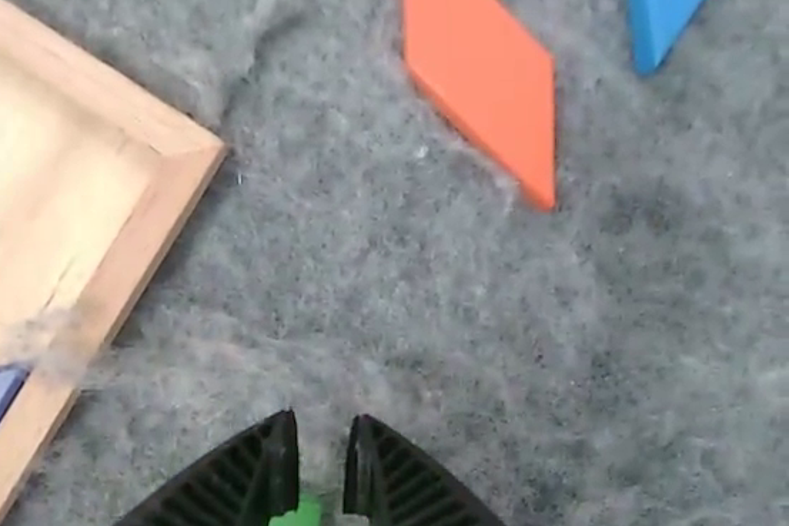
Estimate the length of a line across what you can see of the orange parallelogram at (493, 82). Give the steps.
Actual size ≈ 2.8 cm
Opposite edges: (451, 125), (536, 40)
Apparent size = √((536 − 451)² + (125 − 40)²) = 120 px
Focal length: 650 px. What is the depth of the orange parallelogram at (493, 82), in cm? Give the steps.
Distance from the camera = focal length × actual size ÷ apparent size = 650 × 2.8 ÷ 120 = 15.2 cm
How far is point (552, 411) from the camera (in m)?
0.164
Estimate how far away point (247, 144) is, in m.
0.155
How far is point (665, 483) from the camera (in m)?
0.169
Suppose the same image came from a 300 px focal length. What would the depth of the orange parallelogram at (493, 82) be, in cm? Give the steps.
Distance from the camera = focal length × actual size ÷ apparent size = 300 × 2.8 ÷ 120 = 7.0 cm
